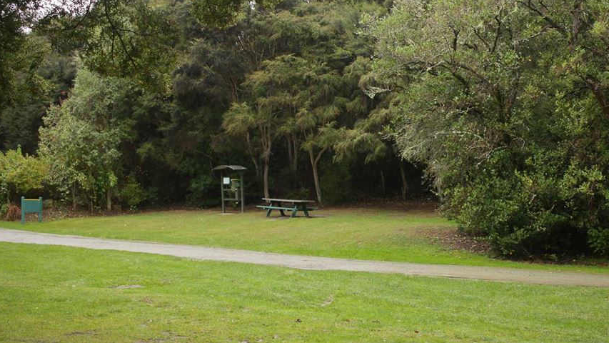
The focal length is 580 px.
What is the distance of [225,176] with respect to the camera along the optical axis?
112 feet

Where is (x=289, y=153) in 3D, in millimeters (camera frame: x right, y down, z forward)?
(-962, -1138, 37615)

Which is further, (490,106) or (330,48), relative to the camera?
(330,48)

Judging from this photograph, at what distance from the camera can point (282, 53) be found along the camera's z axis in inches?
1337

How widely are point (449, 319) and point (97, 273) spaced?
735 cm

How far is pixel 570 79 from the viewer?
564 inches

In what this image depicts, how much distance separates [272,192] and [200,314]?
29943mm

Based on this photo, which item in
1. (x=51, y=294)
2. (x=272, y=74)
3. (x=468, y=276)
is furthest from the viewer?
(x=272, y=74)

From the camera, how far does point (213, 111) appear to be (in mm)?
34585

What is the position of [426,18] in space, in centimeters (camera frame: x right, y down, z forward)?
(364, -457, 1708)

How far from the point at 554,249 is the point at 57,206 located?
2785 cm

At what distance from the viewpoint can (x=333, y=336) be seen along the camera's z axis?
24.1 ft

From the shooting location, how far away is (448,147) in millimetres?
16916

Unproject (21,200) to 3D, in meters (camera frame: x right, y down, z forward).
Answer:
(-13.61, 1.38, 28.44)

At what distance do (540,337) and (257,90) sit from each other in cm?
2619

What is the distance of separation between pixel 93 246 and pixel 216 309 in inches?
376

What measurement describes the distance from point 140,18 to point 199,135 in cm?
2514

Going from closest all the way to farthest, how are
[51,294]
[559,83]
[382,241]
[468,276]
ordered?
1. [51,294]
2. [468,276]
3. [559,83]
4. [382,241]

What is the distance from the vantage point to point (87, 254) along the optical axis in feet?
49.5

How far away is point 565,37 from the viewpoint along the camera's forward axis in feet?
52.3

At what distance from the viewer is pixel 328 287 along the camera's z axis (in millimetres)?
10811

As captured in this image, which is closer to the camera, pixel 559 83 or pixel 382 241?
pixel 559 83

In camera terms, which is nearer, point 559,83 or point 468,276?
point 468,276
